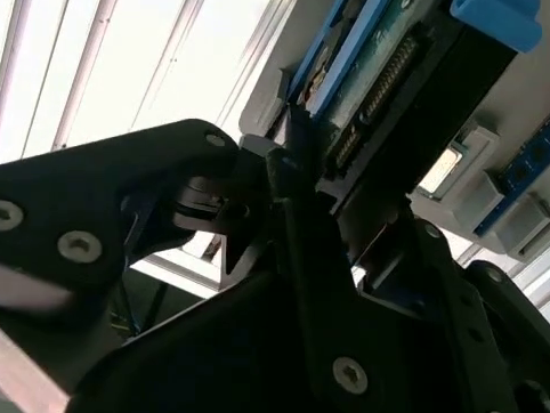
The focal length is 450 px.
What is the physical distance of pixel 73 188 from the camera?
0.08m

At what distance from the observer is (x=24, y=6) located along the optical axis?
24.7 cm

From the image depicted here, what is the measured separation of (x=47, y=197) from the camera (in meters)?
0.08

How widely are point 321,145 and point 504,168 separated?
180 mm

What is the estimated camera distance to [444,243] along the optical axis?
11.5 cm

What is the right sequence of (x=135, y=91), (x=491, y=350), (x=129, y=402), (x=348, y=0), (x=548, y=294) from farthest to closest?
(x=548, y=294) → (x=135, y=91) → (x=348, y=0) → (x=491, y=350) → (x=129, y=402)

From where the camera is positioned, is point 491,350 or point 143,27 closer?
point 491,350

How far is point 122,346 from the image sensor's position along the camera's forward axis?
6.7 centimetres

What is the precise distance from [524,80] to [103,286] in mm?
247

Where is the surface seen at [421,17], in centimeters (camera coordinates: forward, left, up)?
(9.6, -3.2, 4.2)

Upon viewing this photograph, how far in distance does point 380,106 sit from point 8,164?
0.07 meters

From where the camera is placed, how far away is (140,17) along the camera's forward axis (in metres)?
0.24

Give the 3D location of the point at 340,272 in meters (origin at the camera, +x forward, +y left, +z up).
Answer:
(0.084, -0.012, -0.012)

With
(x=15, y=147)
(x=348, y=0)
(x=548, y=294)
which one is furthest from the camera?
(x=548, y=294)

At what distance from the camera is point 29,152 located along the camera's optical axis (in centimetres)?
30.1

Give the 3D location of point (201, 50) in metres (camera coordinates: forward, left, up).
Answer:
(0.251, 0.041, 0.087)

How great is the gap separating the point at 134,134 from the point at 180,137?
0.034 ft

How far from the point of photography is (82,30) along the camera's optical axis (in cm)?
25.1

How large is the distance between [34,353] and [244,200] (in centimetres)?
5.7

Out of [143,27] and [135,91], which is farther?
[135,91]

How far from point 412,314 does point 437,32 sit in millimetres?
59

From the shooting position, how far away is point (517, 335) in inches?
3.98

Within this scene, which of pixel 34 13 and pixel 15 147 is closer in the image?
pixel 34 13
